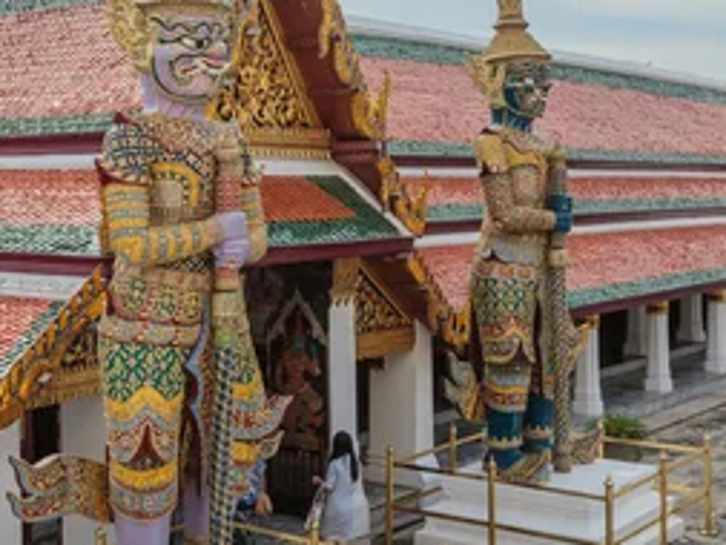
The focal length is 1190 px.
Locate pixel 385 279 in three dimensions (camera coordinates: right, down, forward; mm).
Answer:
(274, 75, 14446)

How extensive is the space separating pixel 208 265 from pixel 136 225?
611mm

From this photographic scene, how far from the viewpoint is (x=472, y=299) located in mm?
12009

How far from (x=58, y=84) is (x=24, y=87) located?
56cm

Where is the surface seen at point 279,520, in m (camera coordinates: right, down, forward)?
(-0.94, 2.76, 13.63)

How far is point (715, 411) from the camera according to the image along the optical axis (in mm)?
20377

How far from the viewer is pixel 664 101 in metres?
27.3

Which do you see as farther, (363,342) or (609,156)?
(609,156)

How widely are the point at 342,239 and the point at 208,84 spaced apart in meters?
4.85

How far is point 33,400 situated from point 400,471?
18.0ft

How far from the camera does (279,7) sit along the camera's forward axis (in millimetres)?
12647

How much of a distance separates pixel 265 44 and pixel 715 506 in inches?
305

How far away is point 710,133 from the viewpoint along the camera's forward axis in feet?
90.4

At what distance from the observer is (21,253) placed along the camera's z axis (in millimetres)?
11233

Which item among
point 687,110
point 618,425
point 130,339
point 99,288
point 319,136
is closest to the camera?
point 130,339

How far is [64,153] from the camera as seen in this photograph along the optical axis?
12.2 metres

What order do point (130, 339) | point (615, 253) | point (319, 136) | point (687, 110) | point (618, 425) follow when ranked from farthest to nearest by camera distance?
point (687, 110) > point (615, 253) > point (618, 425) > point (319, 136) > point (130, 339)

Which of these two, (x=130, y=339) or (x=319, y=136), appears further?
(x=319, y=136)

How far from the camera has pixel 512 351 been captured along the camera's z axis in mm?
11686

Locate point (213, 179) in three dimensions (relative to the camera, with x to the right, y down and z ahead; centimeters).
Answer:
(-99, -62, 781)

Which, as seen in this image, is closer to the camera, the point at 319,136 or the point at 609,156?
the point at 319,136

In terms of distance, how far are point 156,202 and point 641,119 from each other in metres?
19.6

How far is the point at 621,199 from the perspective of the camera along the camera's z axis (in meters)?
22.2
